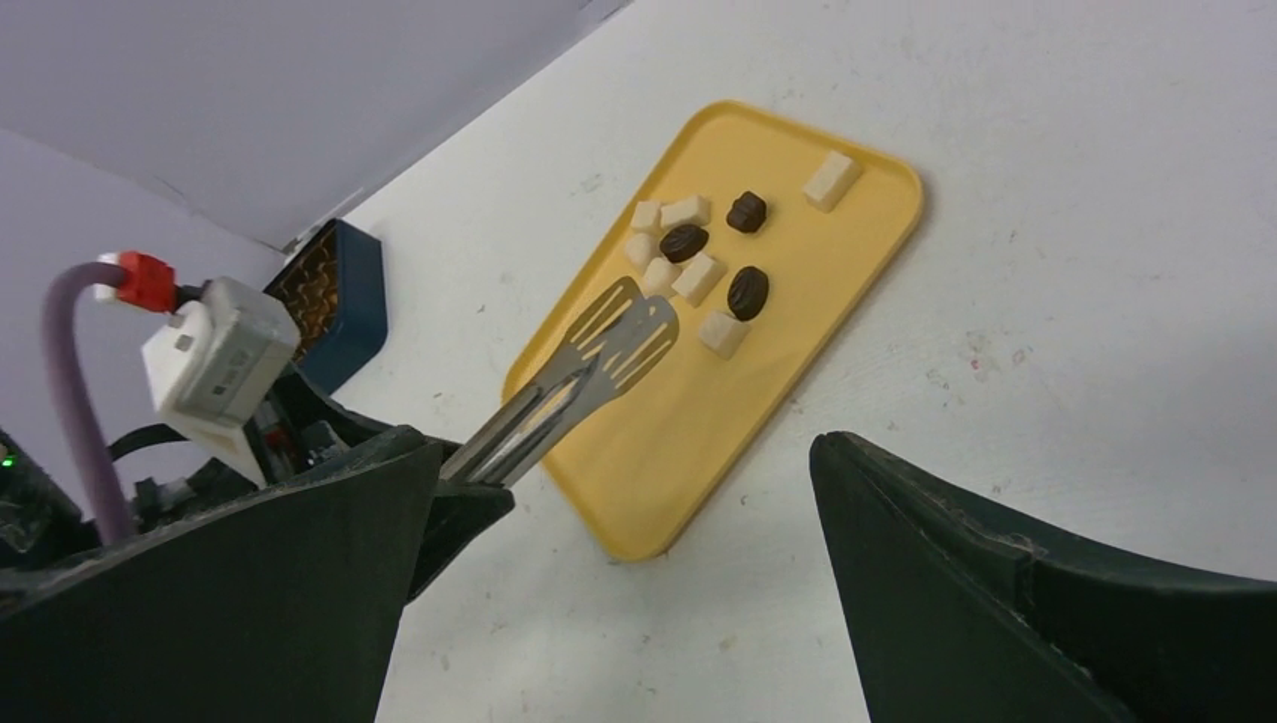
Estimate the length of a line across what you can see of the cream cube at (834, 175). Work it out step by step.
True size ~ 3.6 cm
Edge pixels: (812, 205), (848, 159)
Apparent size = sqrt((848 - 812)**2 + (205 - 159)**2) = 58 px
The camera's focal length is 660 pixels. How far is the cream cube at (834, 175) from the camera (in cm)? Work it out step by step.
Depth = focal length * true size / apparent size = 660 * 3.6 / 58 = 41.0 cm
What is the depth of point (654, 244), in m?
0.499
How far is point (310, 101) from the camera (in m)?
0.789
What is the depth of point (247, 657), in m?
0.079
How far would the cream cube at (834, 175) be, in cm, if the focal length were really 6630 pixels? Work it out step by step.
Depth = focal length * true size / apparent size = 6630 * 3.6 / 58 = 411.5 cm
